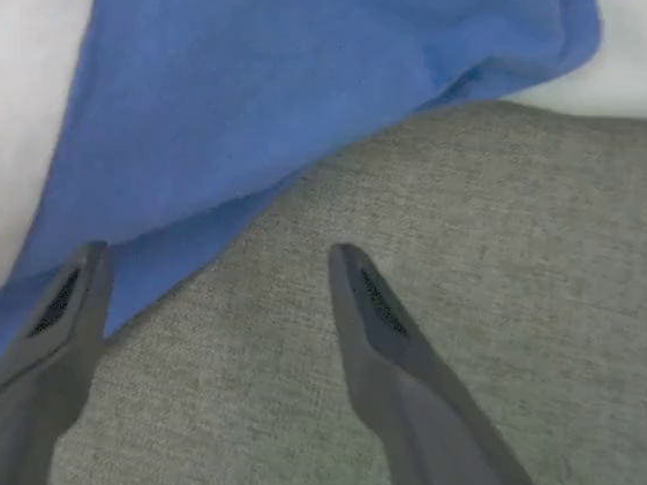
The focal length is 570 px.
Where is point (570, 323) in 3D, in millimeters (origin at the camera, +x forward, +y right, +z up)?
(142, 54, -18)

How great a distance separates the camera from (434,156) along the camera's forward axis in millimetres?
147

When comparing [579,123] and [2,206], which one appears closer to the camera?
[2,206]

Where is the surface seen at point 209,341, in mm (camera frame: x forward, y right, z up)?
(137, -28, -24)

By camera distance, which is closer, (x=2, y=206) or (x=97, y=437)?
(x=2, y=206)

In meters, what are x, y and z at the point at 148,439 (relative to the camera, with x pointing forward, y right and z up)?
(0.133, -0.041, -0.046)

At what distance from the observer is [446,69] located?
11.9 centimetres

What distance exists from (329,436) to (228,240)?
5.0 cm

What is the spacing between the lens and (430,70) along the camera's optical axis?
0.119 m

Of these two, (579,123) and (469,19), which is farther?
(579,123)

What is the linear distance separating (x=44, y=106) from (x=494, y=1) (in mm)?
92

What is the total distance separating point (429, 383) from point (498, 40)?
7.3 cm

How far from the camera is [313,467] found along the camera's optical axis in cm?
13.3

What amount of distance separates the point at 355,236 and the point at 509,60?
0.169ft

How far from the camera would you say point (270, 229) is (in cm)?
14.2

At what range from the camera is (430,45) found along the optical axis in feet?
0.390

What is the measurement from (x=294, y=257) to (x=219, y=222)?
0.020 metres

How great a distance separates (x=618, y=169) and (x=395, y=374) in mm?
95

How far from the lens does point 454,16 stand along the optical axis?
0.118m

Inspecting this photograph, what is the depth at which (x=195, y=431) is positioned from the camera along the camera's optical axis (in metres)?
0.133

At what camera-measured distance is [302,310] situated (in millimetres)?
139
